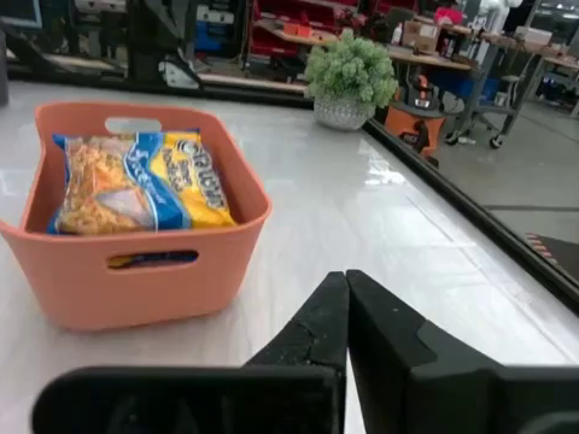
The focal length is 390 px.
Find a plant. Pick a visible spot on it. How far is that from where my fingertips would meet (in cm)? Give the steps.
Where the fingertips would meet: pixel (342, 285), depth ≈ 10.9 cm
Plant: pixel (349, 71), depth ≈ 55.1 cm
Ahead = object depth - fingertip depth = 55.1 - 10.9 = 44.2 cm
Right of the fingertips ≈ 5.2 cm
Down from the fingertips ≈ -22.7 cm
Straight-line distance = sqrt(ahead^2 + right^2 + down^2) = sqrt(44.2^2 + 5.2^2 + (-22.7)^2) = 50.0 cm
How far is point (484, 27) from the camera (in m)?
3.168
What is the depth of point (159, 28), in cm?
40.6
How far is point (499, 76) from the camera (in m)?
3.461
